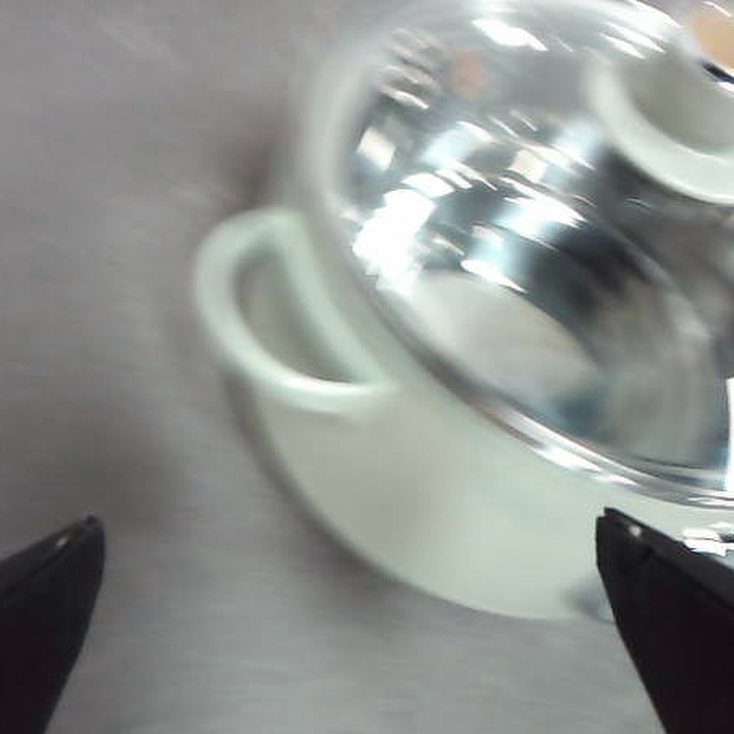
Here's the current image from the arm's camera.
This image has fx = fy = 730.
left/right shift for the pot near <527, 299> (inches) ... 3.8 right
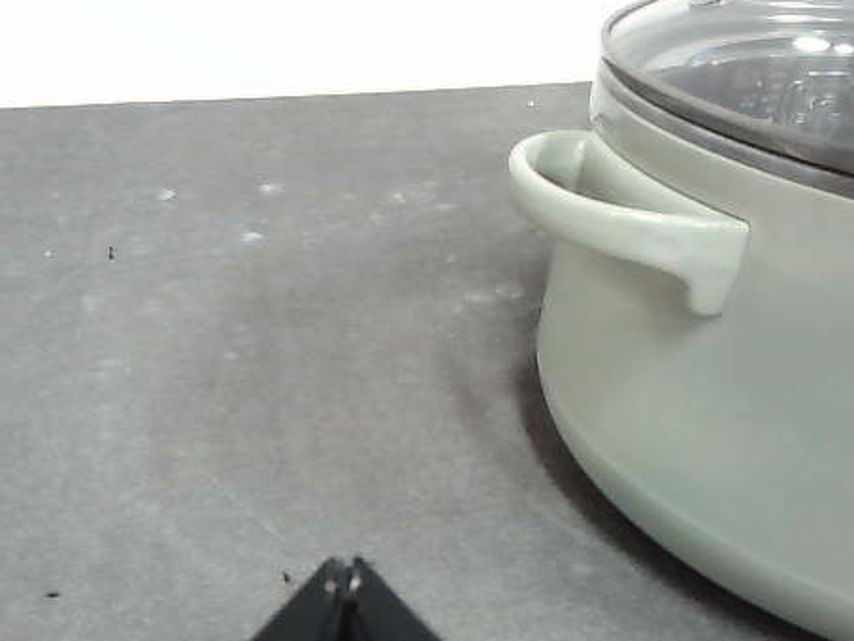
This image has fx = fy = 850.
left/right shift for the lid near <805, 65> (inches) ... 6.7 right
